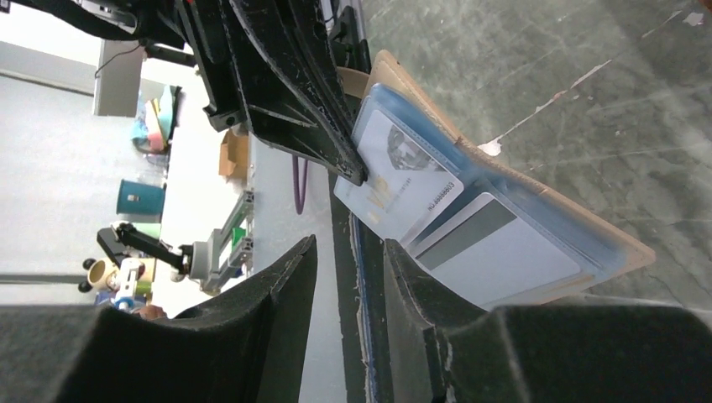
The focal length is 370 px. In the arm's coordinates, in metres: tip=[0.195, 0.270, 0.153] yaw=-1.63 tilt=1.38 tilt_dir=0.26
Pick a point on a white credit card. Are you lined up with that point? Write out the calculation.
White credit card: pixel (411, 188)
Going straight down, the gripper lands at: (458, 259)
Gap right in the image: about -0.002 m
Gap up in the image: about 0.033 m
Image right, in the arm's axes = (cos(yaw), sin(yaw)) = (cos(-1.63), sin(-1.63)) = (-0.059, -0.998)
Image up, in the arm's axes = (-sin(yaw), cos(yaw)) = (0.998, -0.059)
Move = gap right * image right + gap up * image up = -0.002 * (-0.059, -0.998) + 0.033 * (0.998, -0.059) = (0.033, 0.000) m
Target = tip + move = (0.195, 0.270) + (0.033, 0.000) = (0.228, 0.270) m
Length of the move = sqrt(0.033^2 + 0.000^2) = 0.033 m
Lined up (within 0.02 m)? 0.033 >= 0.02, so no
